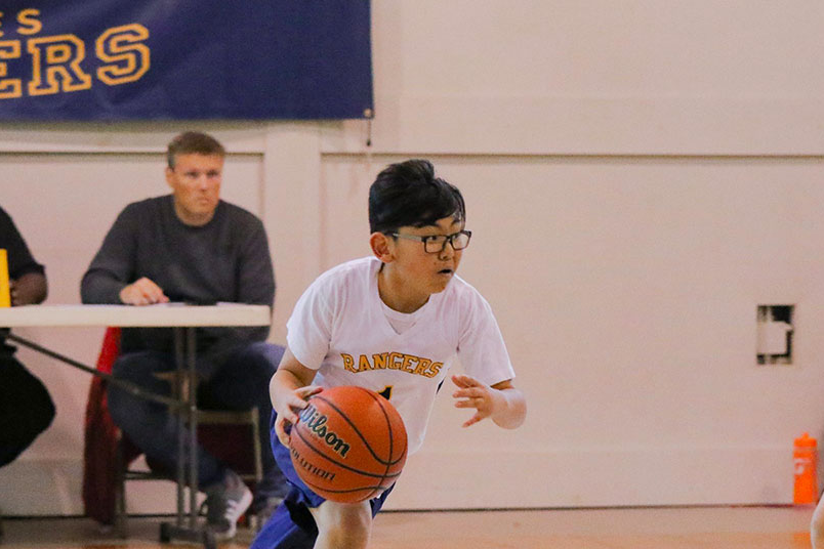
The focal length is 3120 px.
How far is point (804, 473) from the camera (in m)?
15.508
